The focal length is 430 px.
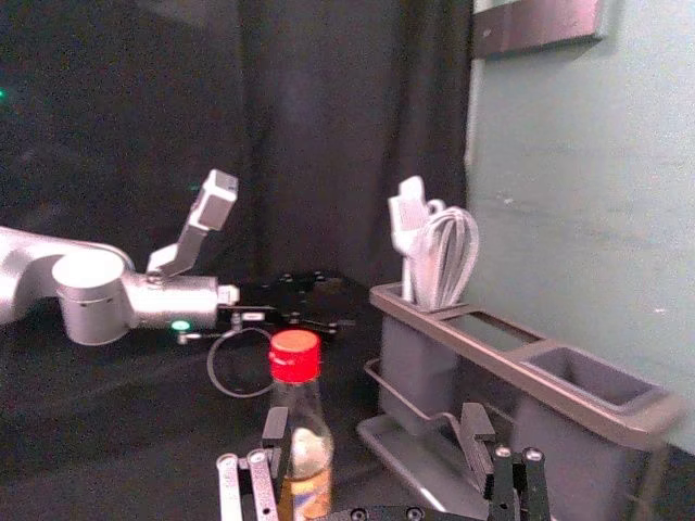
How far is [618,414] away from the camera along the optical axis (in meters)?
0.220

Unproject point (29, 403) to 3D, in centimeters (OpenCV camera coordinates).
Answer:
(-35.4, 15.9, 47.3)

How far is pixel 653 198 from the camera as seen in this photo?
2.288 ft

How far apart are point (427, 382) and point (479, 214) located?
2.347 feet

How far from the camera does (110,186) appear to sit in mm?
766

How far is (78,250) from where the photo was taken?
1.431 feet

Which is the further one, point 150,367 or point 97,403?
point 150,367

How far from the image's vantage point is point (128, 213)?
79.2 centimetres

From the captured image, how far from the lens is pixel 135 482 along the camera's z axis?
37.0 centimetres

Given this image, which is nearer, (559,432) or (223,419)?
(559,432)

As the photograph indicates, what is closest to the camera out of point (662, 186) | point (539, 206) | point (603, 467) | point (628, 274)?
point (603, 467)

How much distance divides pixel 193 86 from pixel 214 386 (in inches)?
21.41

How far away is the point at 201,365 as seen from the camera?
559 mm

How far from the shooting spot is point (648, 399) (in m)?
0.235

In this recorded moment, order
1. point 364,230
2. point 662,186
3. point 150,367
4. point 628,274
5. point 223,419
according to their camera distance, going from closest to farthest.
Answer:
point 223,419
point 150,367
point 662,186
point 628,274
point 364,230

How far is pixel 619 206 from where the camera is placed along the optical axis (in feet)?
2.435

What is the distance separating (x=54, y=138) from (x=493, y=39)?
836 millimetres

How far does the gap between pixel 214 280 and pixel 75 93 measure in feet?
1.618

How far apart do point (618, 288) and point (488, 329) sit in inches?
22.41

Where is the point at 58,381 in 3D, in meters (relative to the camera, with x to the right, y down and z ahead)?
(-0.350, 0.146, 0.514)

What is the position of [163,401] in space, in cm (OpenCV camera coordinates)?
(-20.8, 15.8, 48.3)

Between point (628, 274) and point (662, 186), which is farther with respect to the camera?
point (628, 274)

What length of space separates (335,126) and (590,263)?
1.881ft
